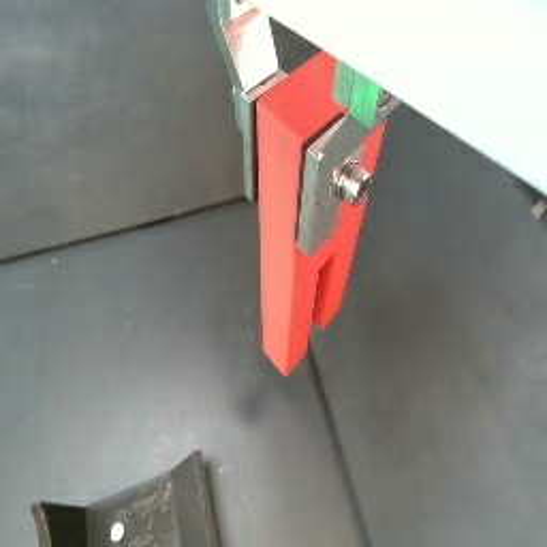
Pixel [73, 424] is 0.0 cm above the table.
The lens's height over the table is 32.3 cm.
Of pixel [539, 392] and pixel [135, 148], pixel [539, 392] is higher.
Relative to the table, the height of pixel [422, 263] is 9.4 cm.
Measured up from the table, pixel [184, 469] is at 2.5 cm.
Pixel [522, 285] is 12.9 cm above the table.
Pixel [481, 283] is 11.5 cm above the table.
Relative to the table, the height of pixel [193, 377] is 0.0 cm.
